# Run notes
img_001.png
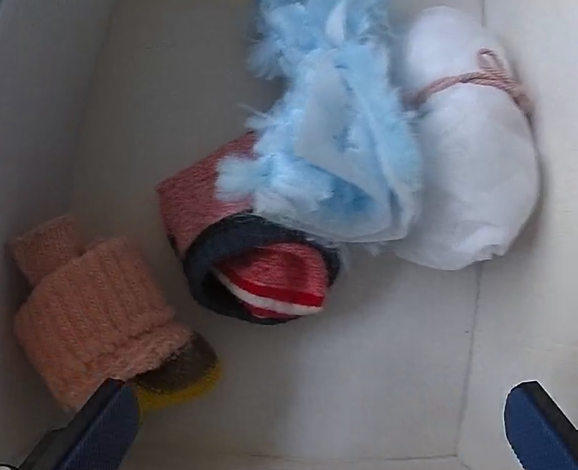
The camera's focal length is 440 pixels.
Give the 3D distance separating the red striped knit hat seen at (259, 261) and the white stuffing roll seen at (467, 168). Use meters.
0.074

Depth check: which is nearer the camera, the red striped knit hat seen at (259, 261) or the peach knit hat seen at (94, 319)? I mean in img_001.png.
peach knit hat

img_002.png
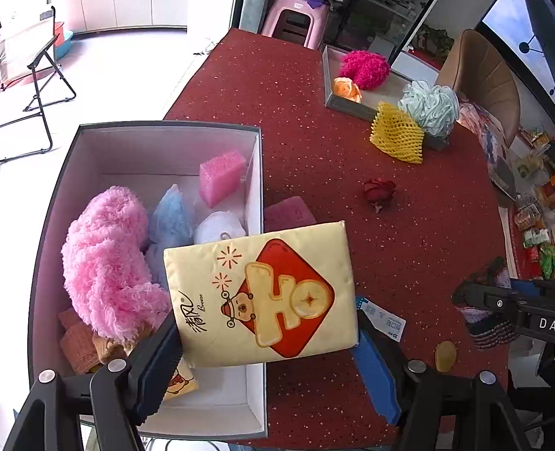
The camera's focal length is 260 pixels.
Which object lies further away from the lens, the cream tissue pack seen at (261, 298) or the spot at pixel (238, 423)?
spot at pixel (238, 423)

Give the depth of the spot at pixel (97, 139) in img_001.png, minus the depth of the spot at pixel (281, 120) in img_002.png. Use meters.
-0.208

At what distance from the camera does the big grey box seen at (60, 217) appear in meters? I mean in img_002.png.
0.181

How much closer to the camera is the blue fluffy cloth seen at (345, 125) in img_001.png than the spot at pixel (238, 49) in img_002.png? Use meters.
0.319

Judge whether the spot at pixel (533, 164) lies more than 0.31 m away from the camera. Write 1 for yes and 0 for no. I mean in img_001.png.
0

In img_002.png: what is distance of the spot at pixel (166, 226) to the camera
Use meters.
0.237

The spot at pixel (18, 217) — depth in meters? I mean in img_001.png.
0.136

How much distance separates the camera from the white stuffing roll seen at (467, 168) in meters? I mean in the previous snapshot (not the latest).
0.131

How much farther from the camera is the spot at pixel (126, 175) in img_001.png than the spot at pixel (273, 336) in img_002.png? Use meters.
0.090

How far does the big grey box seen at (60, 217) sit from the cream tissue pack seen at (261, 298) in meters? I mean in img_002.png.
0.216

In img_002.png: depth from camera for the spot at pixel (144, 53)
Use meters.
1.145

